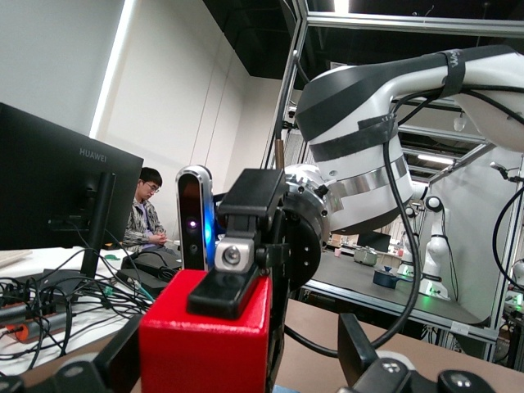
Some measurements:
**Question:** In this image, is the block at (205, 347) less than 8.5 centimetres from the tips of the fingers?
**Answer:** yes

